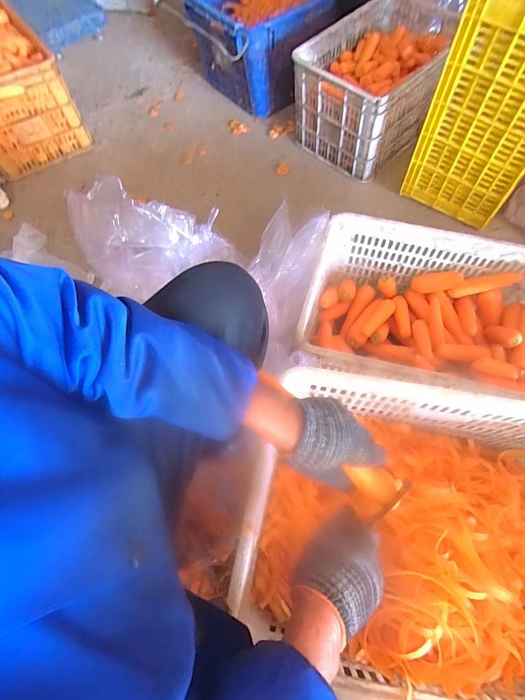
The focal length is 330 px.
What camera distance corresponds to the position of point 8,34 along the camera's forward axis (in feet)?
4.17

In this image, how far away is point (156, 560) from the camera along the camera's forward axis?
0.29m

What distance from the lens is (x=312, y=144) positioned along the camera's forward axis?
47.35 inches

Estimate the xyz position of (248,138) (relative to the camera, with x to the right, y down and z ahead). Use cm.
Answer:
(-4.2, -75.6, 125.7)

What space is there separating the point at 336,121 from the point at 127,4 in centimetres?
139.6

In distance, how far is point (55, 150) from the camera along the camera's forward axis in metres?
1.30

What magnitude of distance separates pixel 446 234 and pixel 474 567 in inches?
24.96

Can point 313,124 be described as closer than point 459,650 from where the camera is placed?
No

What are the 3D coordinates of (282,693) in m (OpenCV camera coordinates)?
(0.016, 0.266, 0.243)

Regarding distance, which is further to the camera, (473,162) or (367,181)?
(367,181)

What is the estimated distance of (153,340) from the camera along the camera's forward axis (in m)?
0.34

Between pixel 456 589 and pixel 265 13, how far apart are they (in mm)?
1720

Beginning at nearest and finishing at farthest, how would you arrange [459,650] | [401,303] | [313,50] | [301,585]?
1. [301,585]
2. [459,650]
3. [401,303]
4. [313,50]

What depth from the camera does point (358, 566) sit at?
318mm

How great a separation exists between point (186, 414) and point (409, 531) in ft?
1.41

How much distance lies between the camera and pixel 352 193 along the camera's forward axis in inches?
46.43

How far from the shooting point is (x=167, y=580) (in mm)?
289

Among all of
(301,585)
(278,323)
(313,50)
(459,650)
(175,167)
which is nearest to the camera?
(301,585)

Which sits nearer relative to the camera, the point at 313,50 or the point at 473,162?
the point at 473,162

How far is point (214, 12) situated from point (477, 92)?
870mm

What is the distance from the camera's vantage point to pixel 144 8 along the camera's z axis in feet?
5.38

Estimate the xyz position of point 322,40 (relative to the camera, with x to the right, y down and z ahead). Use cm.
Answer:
(19.1, -93.3, 105.4)

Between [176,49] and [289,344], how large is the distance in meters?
1.60
